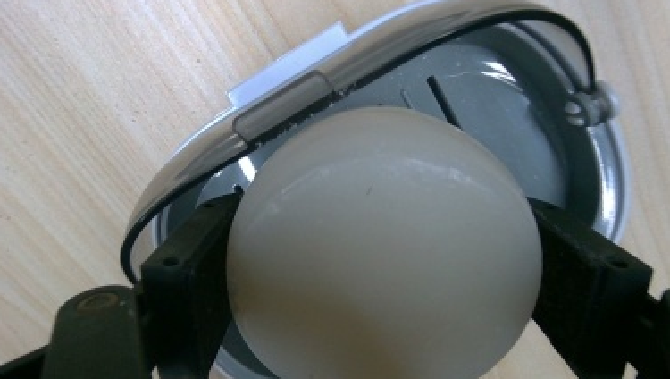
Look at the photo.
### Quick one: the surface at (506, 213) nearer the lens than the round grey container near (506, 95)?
yes

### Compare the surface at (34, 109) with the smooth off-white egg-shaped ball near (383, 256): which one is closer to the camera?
the smooth off-white egg-shaped ball near (383, 256)

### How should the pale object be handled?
Grip it gently but firmly from both sides, since its smooth surface could slip.

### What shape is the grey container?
It is round.

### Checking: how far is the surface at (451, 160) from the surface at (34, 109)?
approx. 0.148m

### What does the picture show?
Black gripper fingers hold a smooth, off-white rounded object over a round grey container with a clear raised rim or lid, on a light wood-grain surface.

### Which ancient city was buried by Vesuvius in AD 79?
Pompeii

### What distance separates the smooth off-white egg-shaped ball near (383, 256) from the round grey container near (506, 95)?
approx. 0.073m

